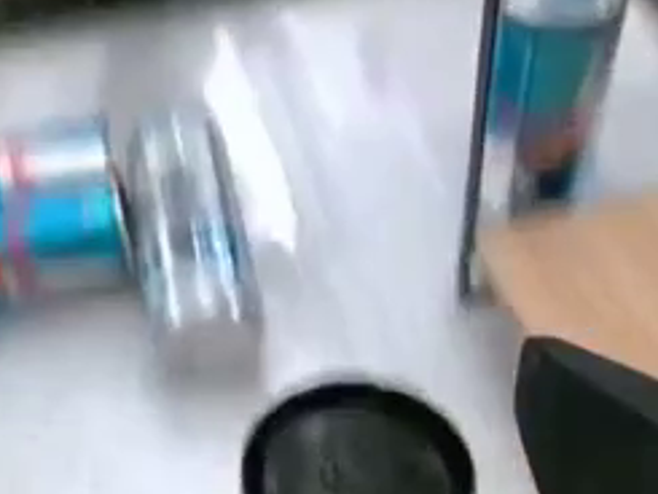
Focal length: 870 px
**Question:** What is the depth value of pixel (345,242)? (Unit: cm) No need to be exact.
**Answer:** 49 centimeters

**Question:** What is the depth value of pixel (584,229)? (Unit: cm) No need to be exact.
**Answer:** 43 centimeters

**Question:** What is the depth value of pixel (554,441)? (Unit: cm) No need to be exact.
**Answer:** 11 centimeters

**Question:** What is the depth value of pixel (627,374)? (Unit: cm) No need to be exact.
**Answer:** 10 centimeters

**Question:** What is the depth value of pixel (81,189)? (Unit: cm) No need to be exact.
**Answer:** 45 centimeters

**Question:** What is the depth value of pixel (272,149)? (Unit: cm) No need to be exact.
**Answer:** 55 centimeters

